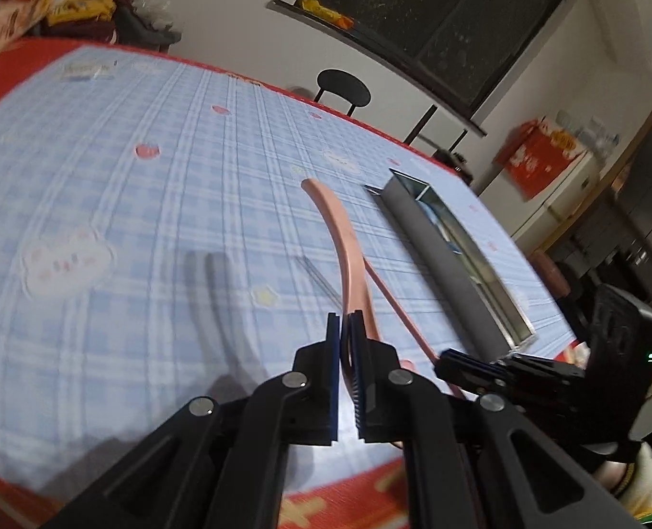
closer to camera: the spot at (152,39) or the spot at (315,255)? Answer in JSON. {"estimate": "spot at (315,255)"}
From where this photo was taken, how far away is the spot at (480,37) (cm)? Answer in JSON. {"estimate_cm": 120.2}
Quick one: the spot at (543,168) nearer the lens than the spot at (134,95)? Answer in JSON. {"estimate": false}
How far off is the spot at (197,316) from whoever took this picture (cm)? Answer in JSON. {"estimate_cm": 16.0}
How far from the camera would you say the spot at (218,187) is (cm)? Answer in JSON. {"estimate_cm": 24.1}
